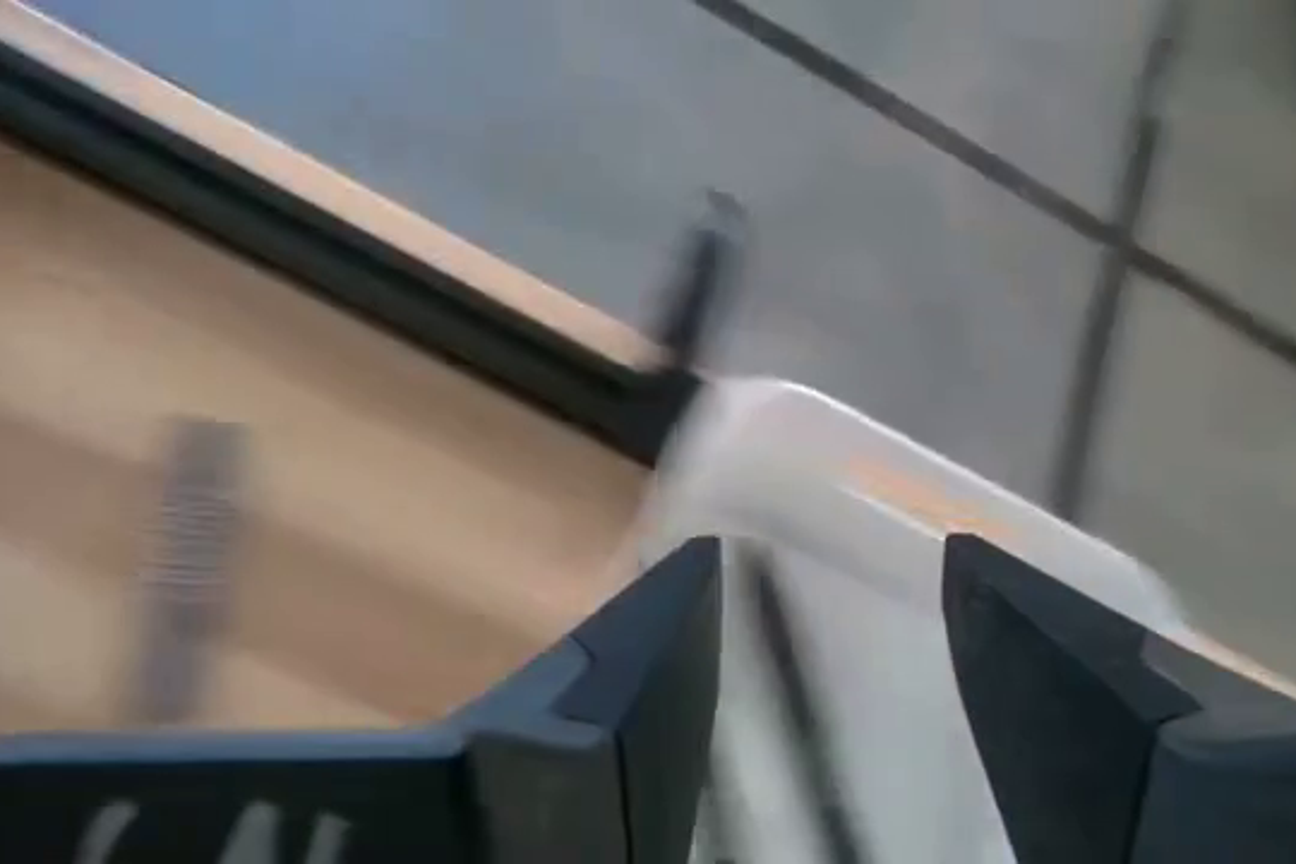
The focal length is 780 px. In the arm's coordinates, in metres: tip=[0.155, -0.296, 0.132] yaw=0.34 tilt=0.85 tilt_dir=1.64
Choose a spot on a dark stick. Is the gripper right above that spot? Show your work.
Dark stick: at (790, 685)
Spot straight below the gripper: (663, 693)
Gap right in the image ≈ 0.041 m
Gap up in the image ≈ 0.005 m
Image right, in the arm's axes = (cos(yaw), sin(yaw)) = (cos(0.34), sin(0.34)) = (0.943, 0.333)
Image up, in the arm's axes = (-sin(yaw), cos(yaw)) = (-0.333, 0.943)
Move = gap right × image right + gap up × image up = 0.041 × (0.943, 0.333) + 0.005 × (-0.333, 0.943) = (0.037, 0.018) m
New position = tip + move = (0.155, -0.296) + (0.037, 0.018) = (0.192, -0.278) m
Distance to move = √(0.037² + 0.018²) = 0.041 m
Lined up (within 0.02 m)? 0.041 ≥ 0.02, so no
